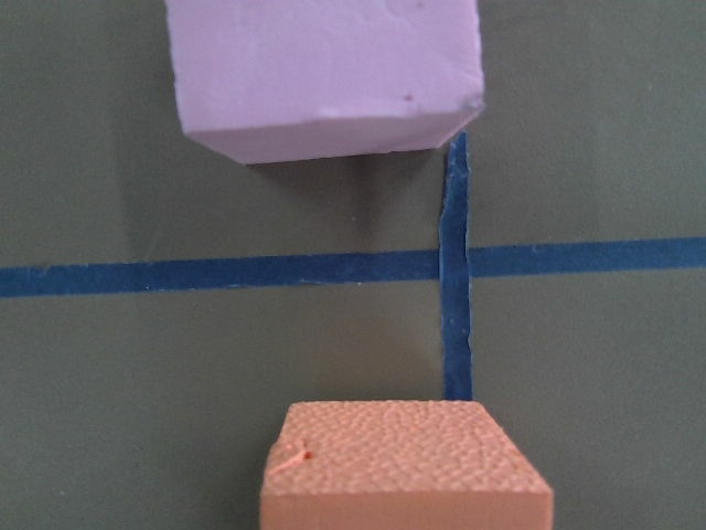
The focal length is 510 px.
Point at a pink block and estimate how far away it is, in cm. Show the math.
Location: (285, 80)
Opposite edges: (175, 81), (482, 81)
Size in the image = 482 - 175 = 307 px
True size: about 6.1 cm
Distance = focal length * true size / size in the image = 510 * 6.1 / 307 = 10.1 cm
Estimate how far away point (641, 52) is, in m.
0.16
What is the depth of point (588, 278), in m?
0.17
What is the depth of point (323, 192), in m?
0.16
